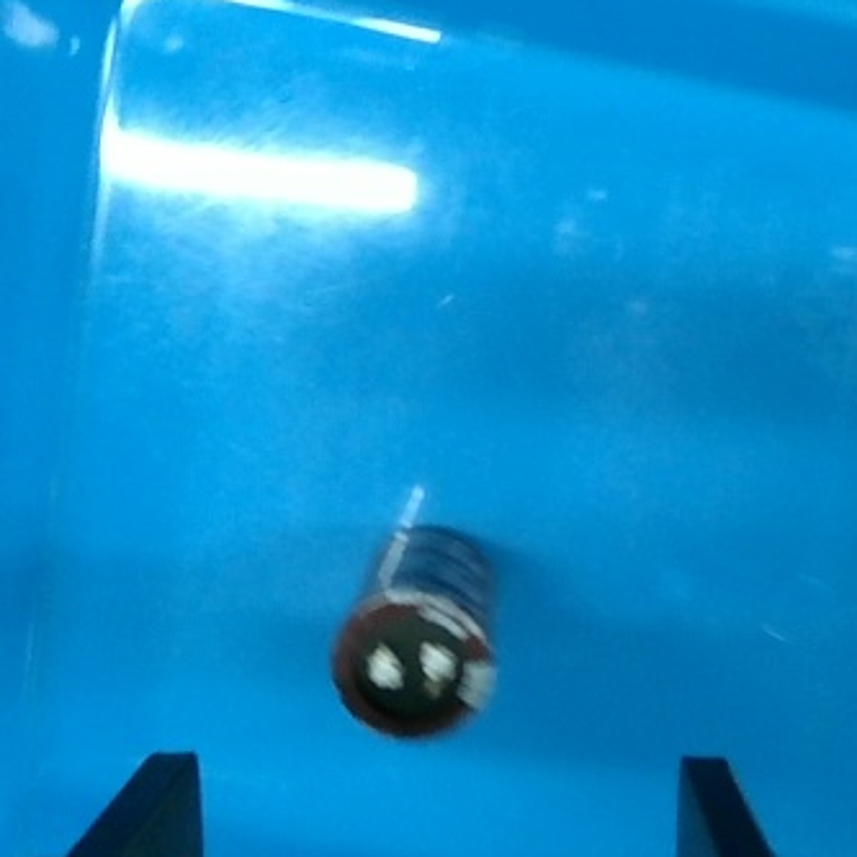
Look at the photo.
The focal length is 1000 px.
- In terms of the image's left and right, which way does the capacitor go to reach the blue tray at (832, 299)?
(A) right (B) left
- (A) right
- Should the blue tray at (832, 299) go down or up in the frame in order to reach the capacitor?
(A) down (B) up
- (A) down
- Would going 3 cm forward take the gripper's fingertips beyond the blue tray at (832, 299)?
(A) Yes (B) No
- (B) No
